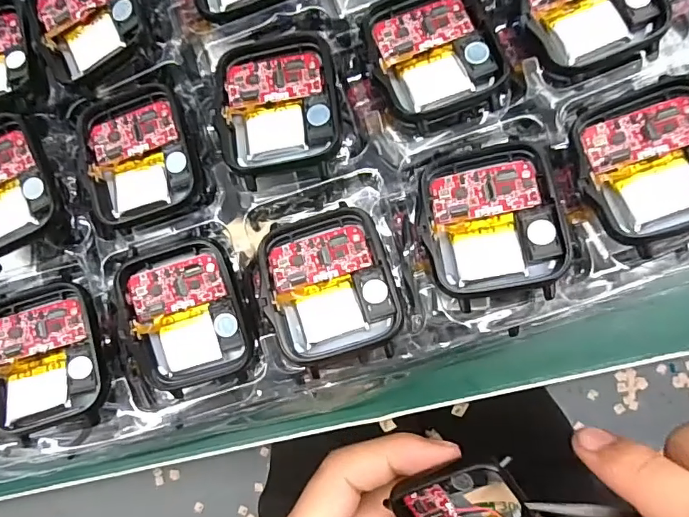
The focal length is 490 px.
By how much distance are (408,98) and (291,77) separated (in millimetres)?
37

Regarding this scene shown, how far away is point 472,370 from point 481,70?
0.364ft

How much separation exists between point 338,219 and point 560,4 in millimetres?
95

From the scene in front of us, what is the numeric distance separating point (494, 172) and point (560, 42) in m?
0.047

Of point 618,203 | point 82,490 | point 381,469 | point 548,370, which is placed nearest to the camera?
point 618,203

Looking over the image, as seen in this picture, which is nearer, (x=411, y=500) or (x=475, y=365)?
(x=411, y=500)

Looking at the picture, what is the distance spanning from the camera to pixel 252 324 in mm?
147

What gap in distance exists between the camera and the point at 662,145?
14.4 centimetres

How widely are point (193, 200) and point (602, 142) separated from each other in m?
0.126

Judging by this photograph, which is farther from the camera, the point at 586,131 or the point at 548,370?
the point at 548,370

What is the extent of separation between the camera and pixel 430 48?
161 mm

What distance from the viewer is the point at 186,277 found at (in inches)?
5.89

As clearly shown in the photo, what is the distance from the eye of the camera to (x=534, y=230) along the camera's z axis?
141mm

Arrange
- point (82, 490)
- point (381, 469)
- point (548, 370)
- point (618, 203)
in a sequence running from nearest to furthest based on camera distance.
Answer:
point (618, 203), point (381, 469), point (548, 370), point (82, 490)

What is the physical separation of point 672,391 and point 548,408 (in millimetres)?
546

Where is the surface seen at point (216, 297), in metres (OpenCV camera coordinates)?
(-0.040, 0.012, 0.150)

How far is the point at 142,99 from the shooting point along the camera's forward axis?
0.542ft

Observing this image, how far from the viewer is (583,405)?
0.858m

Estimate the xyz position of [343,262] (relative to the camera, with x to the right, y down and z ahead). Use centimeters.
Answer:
(-0.1, 0.1, 14.8)

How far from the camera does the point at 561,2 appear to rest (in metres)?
0.160

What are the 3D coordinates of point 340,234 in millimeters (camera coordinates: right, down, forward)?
(-2, -7, 151)

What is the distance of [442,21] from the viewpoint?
0.534 feet

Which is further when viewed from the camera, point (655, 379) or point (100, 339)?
point (655, 379)
